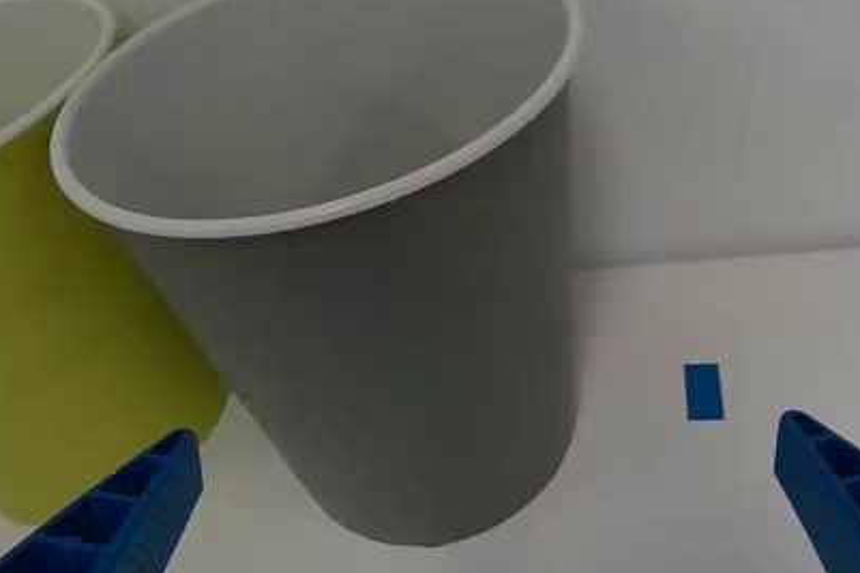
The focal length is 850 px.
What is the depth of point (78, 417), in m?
0.414
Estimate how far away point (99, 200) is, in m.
0.278
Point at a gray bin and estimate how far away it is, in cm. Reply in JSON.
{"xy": [374, 211], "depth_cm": 25.8}
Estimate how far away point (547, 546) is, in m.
0.406
